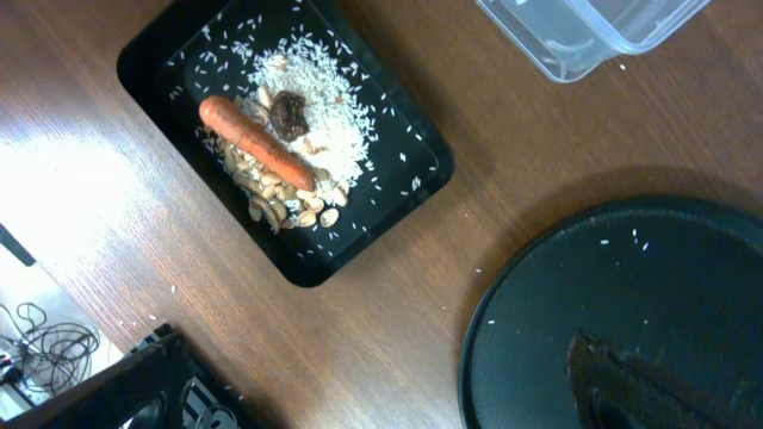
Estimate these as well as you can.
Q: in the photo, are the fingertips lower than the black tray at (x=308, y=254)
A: Yes
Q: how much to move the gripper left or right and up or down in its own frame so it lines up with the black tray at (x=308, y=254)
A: Left: 7.4 centimeters, down: 13.2 centimeters
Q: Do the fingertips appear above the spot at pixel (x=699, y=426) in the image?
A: Yes
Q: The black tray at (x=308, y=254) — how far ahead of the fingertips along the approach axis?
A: Approx. 25.7 centimeters
